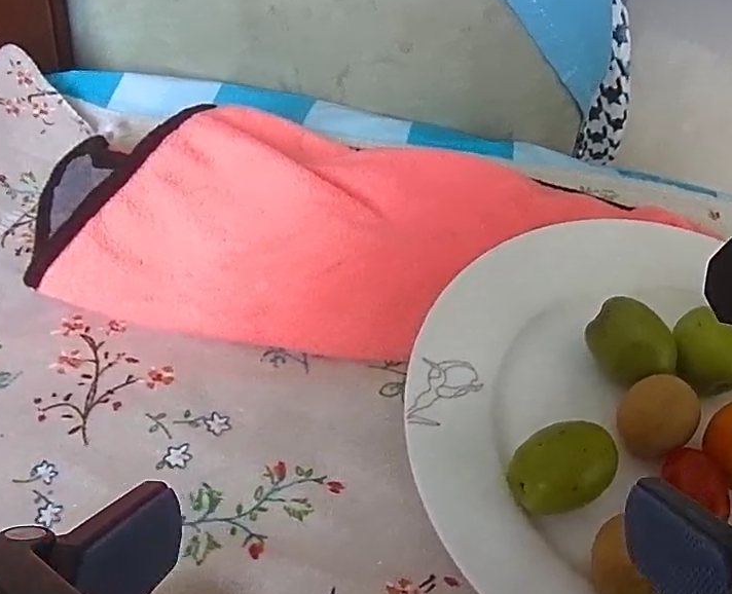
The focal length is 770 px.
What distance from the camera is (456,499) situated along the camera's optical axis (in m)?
0.227

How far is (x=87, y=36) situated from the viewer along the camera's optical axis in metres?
0.450

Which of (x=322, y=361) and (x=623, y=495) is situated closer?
(x=623, y=495)

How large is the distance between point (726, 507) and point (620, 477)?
0.038 metres

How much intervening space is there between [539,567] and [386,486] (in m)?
0.059

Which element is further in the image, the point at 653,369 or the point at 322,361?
the point at 322,361

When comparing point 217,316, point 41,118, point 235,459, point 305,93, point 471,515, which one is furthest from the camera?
point 305,93

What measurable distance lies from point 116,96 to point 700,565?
1.285ft

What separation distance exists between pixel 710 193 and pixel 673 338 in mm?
152

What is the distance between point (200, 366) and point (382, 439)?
73mm

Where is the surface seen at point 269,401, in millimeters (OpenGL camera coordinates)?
(-34, -37, -270)

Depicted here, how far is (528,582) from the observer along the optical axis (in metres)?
0.211

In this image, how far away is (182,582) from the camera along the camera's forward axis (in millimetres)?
217

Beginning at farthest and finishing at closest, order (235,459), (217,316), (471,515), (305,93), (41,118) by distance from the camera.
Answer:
(305,93) → (41,118) → (217,316) → (235,459) → (471,515)

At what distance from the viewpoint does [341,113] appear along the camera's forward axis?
416mm

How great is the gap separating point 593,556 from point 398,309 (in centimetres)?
11.6

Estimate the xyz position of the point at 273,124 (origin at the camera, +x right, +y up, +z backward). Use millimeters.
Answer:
(-44, 82, -358)

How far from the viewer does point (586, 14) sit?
0.353 m

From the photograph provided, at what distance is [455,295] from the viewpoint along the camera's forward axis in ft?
0.927

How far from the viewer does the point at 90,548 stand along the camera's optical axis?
0.108 metres

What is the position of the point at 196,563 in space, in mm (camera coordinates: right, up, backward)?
(-52, -81, -222)

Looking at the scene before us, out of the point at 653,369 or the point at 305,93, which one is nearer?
the point at 653,369

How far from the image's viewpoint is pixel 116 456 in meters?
0.248
